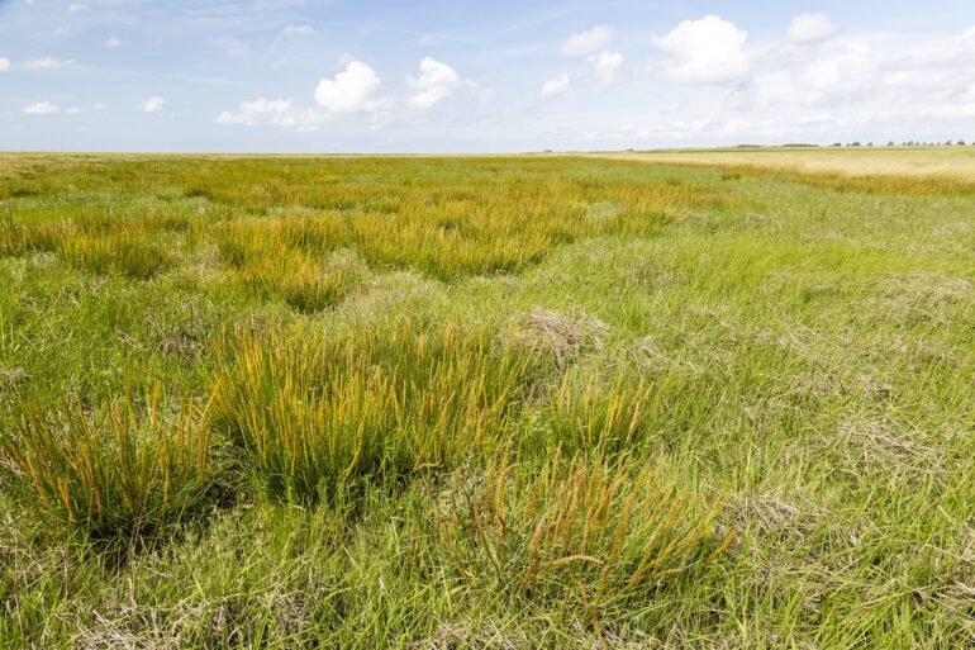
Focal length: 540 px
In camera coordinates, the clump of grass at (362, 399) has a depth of 214.5cm.
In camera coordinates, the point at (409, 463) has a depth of 202.4cm.
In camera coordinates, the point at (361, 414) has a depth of 201.3cm.
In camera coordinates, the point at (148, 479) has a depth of 175.4cm.
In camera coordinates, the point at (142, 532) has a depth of 172.1cm.
